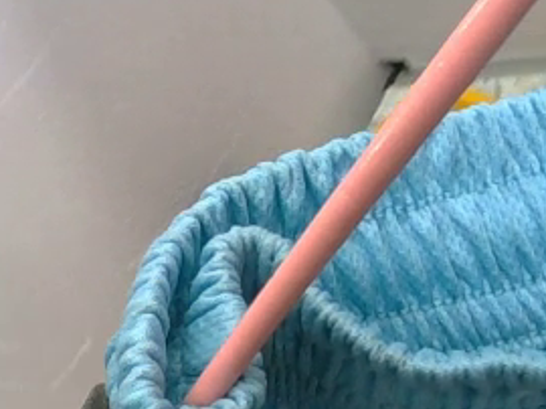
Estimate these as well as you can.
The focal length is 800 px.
### From the camera, how far is the spot at <235, 130>? (in cm) Roughly is fine. Digits only.
82

### From the camera, how far is the spot at <69, 393>? (in cm) Roughly is fine. Digits only.
68

### From the camera, how far is the spot at <520, 375>? (in cm) Roughly is fine. Digits only.
15

### From the camera, how far is the spot at <522, 47>? (in cm) Roughly is fine. Digits only.
82

### From the camera, how far is the spot at <207, 256>? (in cm) Roughly is fine. Digits only.
14

